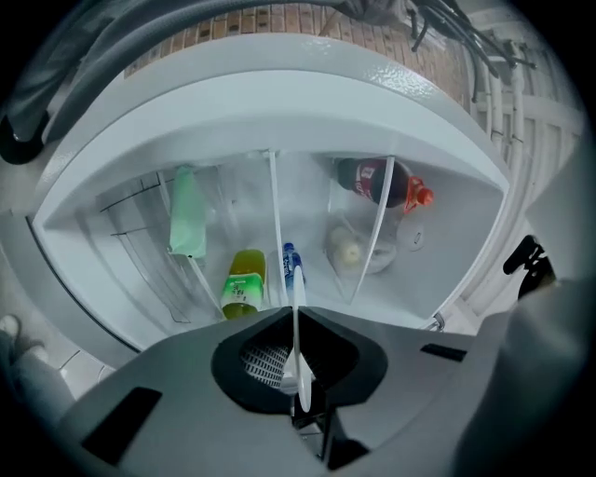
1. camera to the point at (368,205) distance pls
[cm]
53.2cm.
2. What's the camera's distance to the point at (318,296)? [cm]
43.2cm.
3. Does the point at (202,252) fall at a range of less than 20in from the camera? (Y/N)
Y.
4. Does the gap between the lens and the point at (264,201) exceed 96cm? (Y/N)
N.
